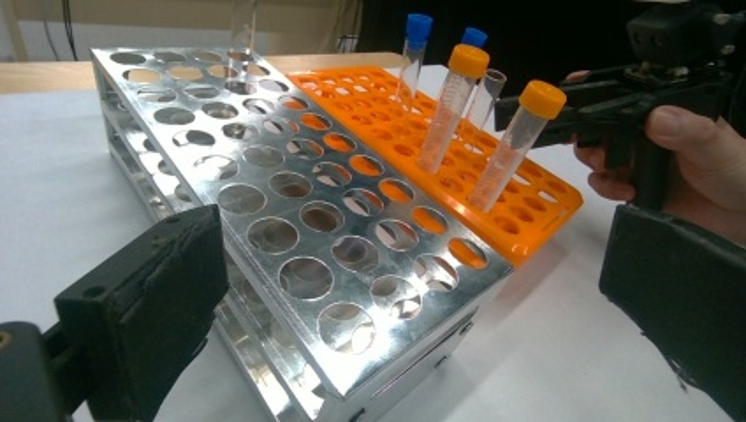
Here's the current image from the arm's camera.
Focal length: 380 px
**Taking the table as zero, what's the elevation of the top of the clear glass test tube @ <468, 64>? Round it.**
Its top is 0.13 m up.

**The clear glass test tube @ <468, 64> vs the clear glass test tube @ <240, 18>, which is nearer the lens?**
It's the clear glass test tube @ <468, 64>.

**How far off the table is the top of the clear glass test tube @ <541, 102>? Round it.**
It reaches 0.13 m.

